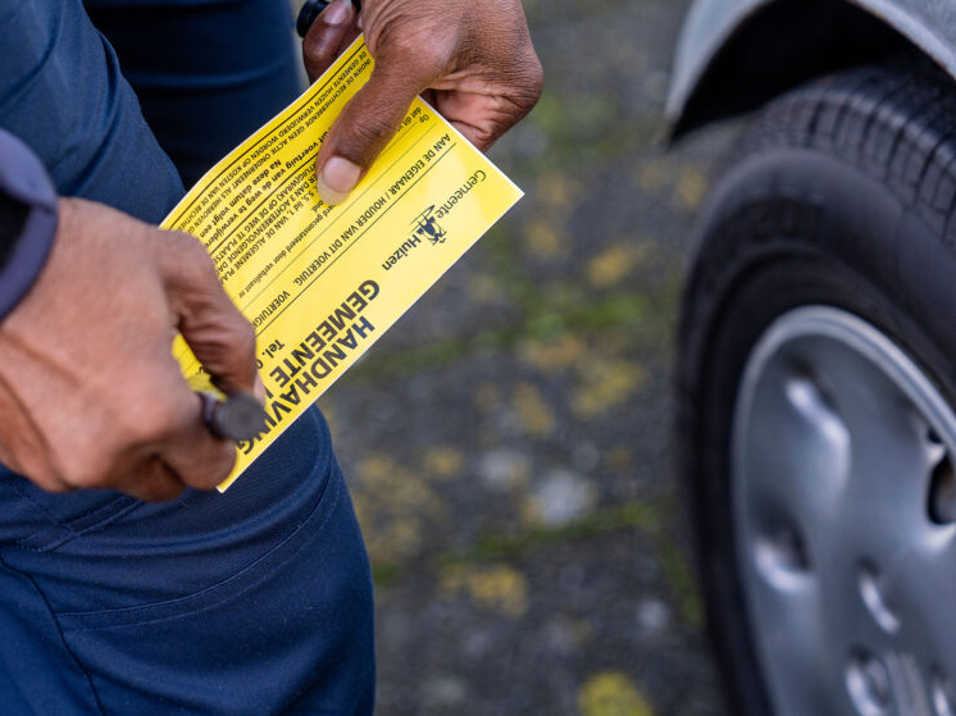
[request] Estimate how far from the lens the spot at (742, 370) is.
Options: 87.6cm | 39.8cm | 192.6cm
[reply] 87.6cm
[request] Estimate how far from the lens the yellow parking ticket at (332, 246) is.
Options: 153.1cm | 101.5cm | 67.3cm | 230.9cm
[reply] 67.3cm
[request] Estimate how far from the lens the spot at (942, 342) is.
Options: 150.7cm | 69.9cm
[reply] 69.9cm
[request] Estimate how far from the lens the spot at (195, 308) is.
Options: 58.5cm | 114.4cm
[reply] 58.5cm
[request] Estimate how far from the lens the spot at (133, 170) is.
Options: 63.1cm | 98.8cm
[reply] 63.1cm
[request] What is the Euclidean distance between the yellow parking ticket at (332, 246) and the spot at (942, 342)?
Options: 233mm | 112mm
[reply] 233mm
